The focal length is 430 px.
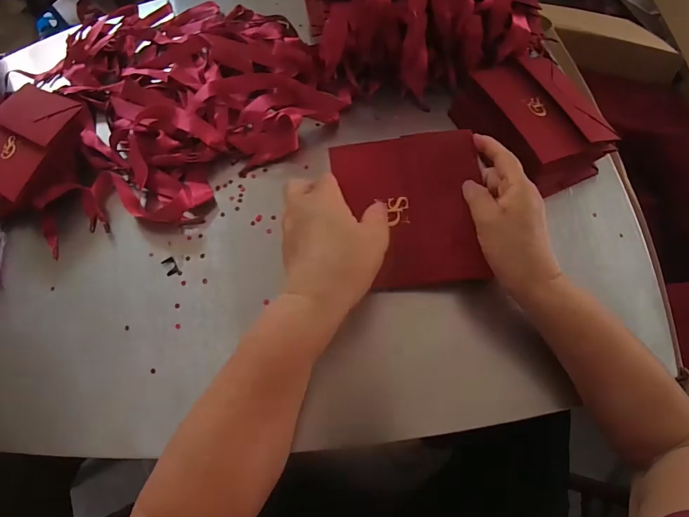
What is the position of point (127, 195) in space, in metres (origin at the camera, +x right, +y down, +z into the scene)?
(-0.223, -0.071, 0.409)

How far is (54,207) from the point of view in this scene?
0.427 m

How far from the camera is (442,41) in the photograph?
1.452ft

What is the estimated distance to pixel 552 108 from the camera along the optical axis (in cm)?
42.6

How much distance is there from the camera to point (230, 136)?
1.444ft

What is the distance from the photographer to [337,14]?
0.402m

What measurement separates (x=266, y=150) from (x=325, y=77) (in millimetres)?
113

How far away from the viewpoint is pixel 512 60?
45.7 cm

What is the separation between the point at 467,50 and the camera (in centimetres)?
45.1

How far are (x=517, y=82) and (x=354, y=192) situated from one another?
0.246 m

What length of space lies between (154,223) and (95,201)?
0.079 m

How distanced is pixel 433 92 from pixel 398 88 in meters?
0.044

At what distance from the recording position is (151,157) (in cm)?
42.0

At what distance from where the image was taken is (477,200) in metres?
0.362

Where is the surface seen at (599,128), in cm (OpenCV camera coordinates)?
(28.7, -14.8, 40.5)

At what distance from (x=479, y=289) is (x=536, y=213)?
11.1cm

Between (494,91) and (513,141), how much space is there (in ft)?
0.205

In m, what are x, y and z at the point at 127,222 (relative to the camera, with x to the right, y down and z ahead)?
(-0.228, -0.043, 0.419)
